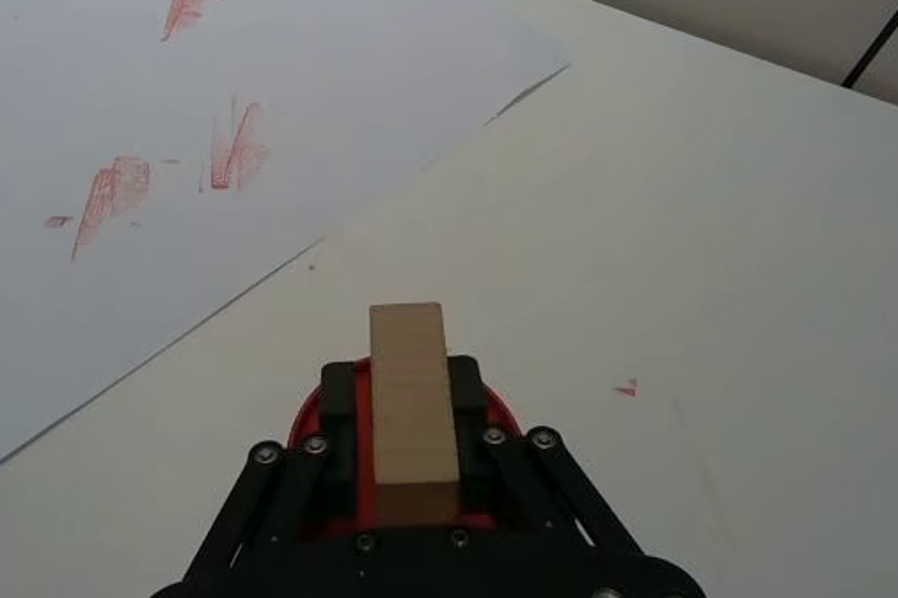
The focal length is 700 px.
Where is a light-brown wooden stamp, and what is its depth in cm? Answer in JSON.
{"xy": [410, 409], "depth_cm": 15.0}
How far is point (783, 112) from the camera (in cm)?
32.9
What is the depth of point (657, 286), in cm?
25.9
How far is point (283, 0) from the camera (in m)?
0.342
